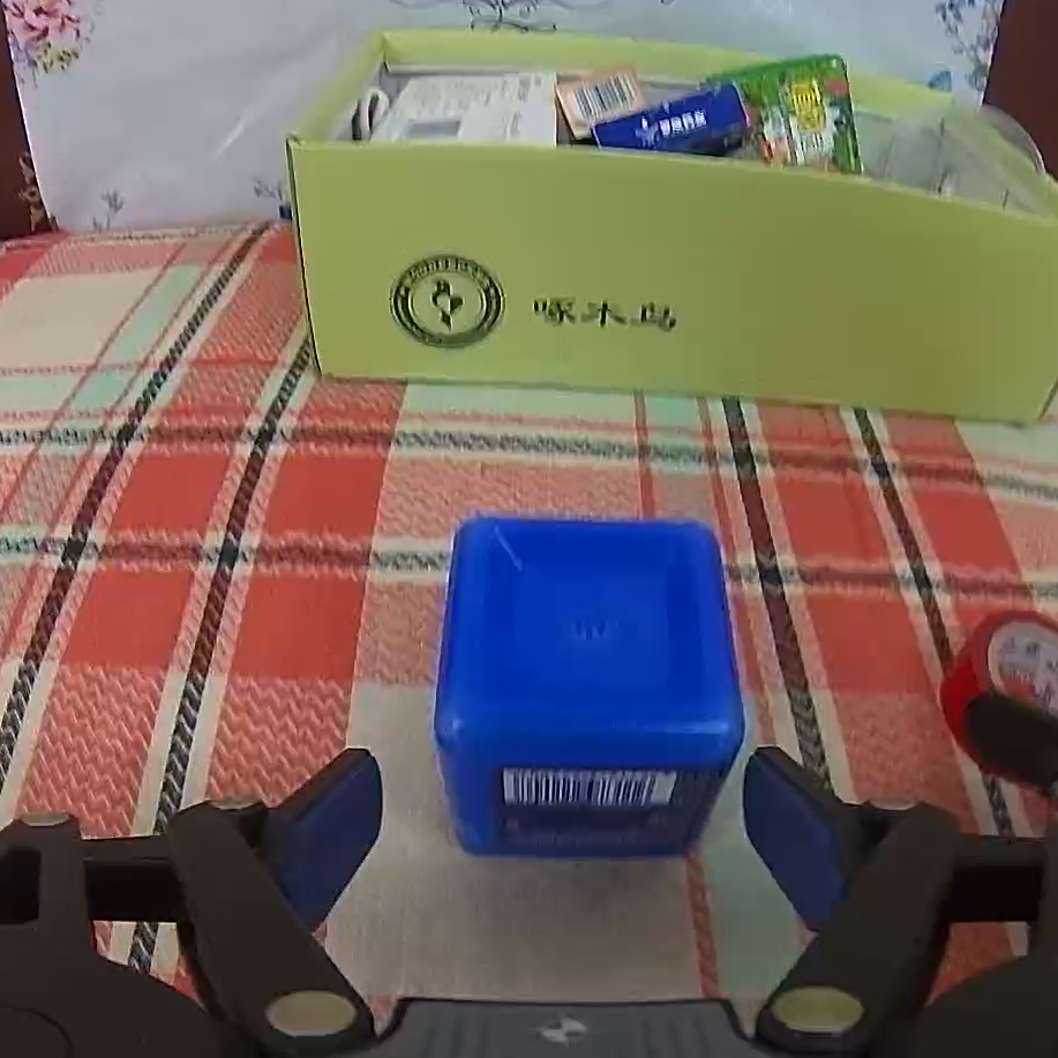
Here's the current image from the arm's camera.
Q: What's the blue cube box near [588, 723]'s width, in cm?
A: 5.3 centimetres
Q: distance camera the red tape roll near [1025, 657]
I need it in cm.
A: 20.5 centimetres
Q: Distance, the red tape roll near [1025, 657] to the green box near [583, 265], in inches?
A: 6.8 inches
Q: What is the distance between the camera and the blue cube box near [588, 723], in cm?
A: 14.5 centimetres
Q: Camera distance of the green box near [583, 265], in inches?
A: 10.1 inches
